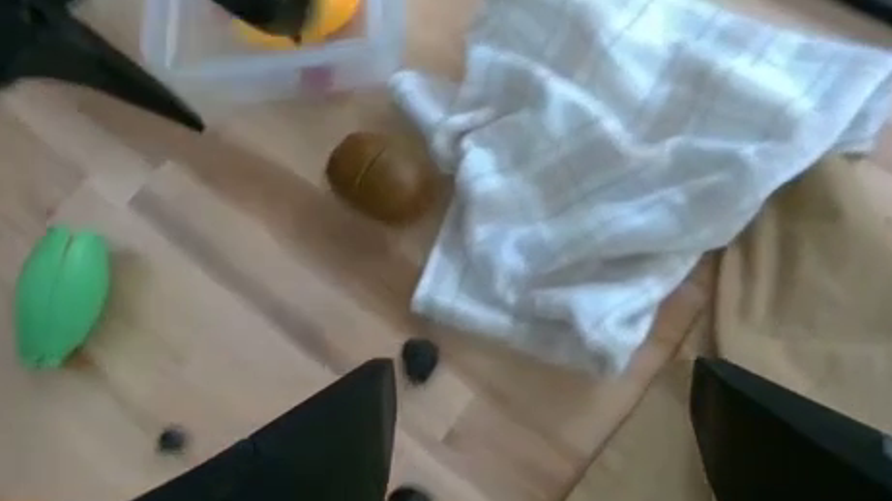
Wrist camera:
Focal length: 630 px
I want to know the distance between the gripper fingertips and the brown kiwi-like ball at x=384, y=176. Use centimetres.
29.1
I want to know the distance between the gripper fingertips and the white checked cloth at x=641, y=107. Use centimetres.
30.2
